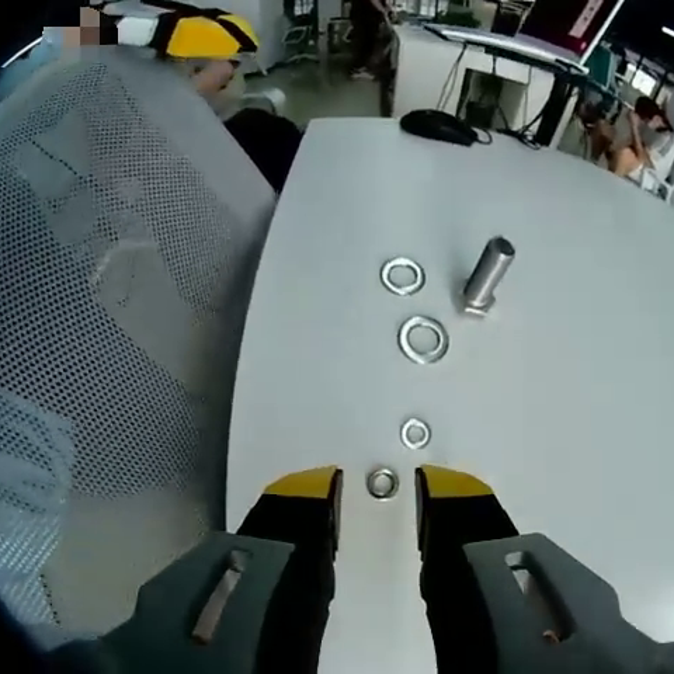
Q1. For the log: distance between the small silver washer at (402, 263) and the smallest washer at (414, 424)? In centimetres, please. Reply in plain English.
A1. About 12.8 cm.

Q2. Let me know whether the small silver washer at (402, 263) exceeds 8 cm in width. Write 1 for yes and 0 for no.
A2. 0

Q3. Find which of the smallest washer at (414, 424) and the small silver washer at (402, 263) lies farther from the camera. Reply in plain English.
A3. The small silver washer is the farther one.

